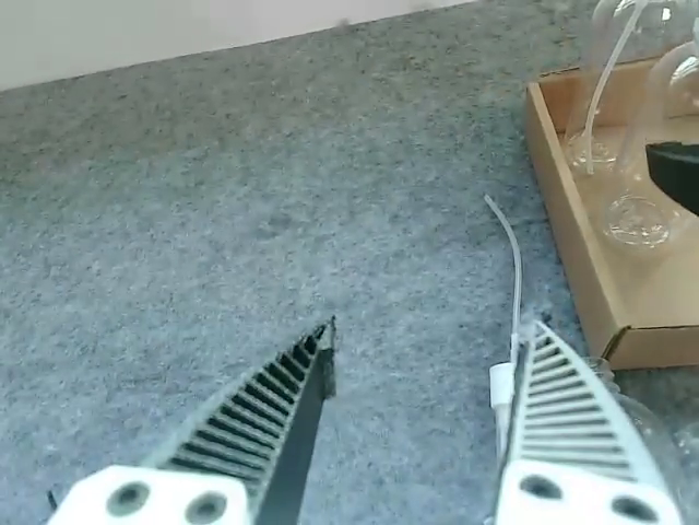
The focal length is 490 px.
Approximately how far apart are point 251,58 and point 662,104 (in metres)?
0.287

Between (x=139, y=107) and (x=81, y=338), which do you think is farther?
(x=139, y=107)

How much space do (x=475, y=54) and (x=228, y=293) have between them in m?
0.237

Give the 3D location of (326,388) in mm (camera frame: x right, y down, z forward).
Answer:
(-6, 32, 121)

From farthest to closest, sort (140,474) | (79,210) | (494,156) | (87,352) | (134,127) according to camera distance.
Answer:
(134,127)
(79,210)
(494,156)
(87,352)
(140,474)

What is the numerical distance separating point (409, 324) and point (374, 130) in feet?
0.467

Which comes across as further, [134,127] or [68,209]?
[134,127]

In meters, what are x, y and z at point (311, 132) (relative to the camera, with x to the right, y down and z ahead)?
(-0.025, -0.086, 0.333)

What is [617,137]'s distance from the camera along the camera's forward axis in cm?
28.2

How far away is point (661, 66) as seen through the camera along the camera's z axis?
25.7cm

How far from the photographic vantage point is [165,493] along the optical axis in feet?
0.239

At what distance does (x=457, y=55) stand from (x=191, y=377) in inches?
10.87

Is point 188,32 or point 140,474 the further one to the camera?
point 188,32

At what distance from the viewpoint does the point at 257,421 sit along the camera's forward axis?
93mm

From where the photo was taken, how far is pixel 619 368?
208mm

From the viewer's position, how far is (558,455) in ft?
0.262

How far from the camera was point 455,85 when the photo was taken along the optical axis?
0.333m

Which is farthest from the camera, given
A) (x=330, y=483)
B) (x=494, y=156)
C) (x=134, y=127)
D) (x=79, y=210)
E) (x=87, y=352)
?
(x=134, y=127)

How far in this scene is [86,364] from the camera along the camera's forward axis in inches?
10.30

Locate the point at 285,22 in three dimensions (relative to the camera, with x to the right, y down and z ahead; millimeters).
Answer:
(-50, -189, 394)

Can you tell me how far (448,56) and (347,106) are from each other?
82 millimetres

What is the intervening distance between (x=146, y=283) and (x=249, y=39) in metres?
0.229

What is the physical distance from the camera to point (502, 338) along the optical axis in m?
0.230
